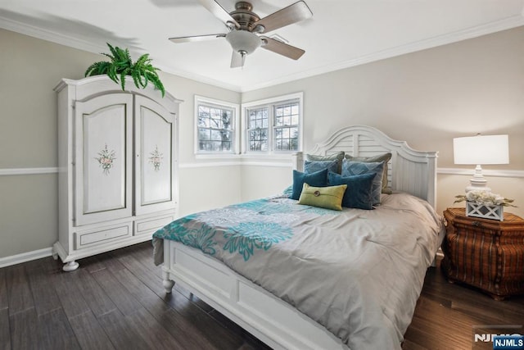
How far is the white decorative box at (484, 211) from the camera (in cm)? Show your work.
Endpoints: (465, 208), (503, 213)
True size ≈ 33.6 cm
Apparent size = √((503 - 465)² + (213 - 208)²) = 38 px
Focal length ≈ 250 px
Depth = focal length · true size / apparent size = 250 · 33.6 / 38 = 221.1 cm
